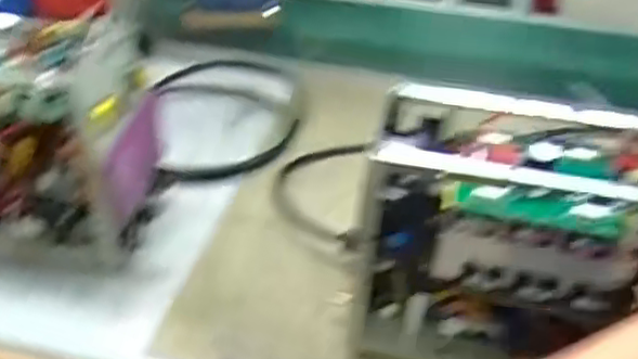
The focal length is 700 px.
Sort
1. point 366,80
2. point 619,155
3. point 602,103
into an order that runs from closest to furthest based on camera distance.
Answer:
1. point 619,155
2. point 366,80
3. point 602,103

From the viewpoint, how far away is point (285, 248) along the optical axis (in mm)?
794

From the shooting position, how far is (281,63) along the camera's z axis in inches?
46.67

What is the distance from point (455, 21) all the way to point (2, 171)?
89.8cm

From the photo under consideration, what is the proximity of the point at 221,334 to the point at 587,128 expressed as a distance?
0.41 meters

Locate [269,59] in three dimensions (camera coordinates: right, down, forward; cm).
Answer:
(-8.4, -20.3, 117.9)

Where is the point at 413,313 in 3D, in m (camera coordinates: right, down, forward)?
(0.090, 0.128, 0.676)

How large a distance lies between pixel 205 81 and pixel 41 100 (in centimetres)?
48.4

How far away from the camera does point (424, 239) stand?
61.2 cm

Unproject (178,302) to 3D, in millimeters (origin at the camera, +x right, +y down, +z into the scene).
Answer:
(-150, 130, 743)

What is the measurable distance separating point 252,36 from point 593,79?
0.61 m

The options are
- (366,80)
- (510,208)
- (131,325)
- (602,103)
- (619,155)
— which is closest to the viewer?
(510,208)

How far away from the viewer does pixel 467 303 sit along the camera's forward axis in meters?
0.65

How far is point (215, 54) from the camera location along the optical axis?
1.19 m

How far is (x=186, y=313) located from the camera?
2.397 ft

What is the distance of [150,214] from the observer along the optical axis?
0.81 m

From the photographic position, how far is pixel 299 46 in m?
1.20

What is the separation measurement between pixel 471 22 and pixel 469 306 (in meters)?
0.82

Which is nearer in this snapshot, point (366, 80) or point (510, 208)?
point (510, 208)

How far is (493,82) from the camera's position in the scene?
4.268 feet

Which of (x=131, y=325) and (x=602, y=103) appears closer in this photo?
(x=131, y=325)

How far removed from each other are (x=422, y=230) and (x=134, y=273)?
341mm
